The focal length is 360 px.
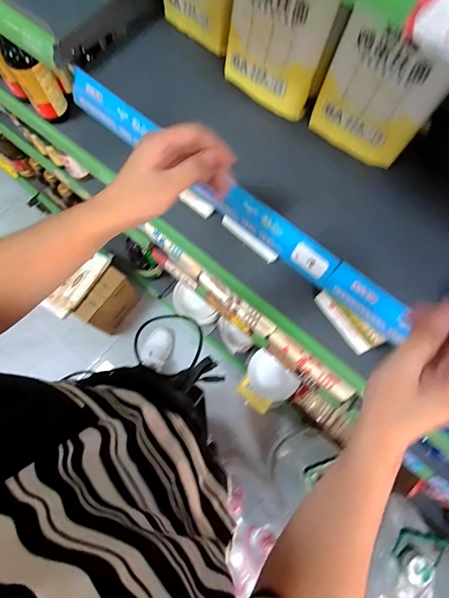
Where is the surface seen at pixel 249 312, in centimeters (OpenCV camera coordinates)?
(6.5, 3.5, 90.3)

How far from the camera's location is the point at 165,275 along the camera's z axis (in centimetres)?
137.5

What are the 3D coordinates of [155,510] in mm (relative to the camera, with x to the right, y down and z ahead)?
(-68, 211, 353)

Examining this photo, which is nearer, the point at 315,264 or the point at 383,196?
the point at 315,264

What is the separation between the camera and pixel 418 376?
264 millimetres

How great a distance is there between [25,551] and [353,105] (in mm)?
489

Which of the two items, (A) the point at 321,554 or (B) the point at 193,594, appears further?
(A) the point at 321,554

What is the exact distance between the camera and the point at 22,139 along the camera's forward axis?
1.16 meters

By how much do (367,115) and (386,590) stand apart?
104.9 centimetres

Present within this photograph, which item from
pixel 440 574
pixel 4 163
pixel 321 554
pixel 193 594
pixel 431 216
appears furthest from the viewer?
pixel 4 163

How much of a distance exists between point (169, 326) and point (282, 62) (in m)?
1.09

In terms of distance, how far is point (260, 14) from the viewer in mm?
399

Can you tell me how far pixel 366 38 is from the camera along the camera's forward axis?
35.6cm

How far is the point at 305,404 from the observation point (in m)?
1.21

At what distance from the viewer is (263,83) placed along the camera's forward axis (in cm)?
45.4

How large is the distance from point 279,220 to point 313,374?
1.868 ft

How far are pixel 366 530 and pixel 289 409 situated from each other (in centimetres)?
102.6

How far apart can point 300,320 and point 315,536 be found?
0.47m

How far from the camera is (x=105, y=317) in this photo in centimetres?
133.1

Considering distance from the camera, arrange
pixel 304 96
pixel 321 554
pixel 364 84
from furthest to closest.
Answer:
pixel 304 96 > pixel 364 84 > pixel 321 554

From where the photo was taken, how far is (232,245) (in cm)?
75.1

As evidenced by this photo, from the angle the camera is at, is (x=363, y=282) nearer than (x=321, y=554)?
No

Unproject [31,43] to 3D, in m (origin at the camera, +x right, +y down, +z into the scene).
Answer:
(-0.262, -0.348, 0.483)
